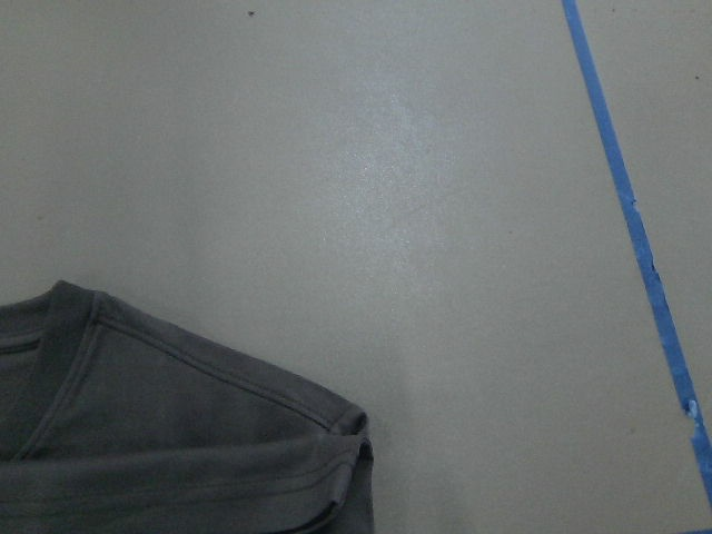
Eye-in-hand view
From the look of it, the spot at (388, 277) is 27.4 cm from the camera.
The spot at (492, 514) is at a depth of 23.7 cm.
From the spot at (11, 40) to the spot at (445, 340) it is 30.7 cm.
From the look of it, the spot at (11, 40) is 30.4 cm from the camera.
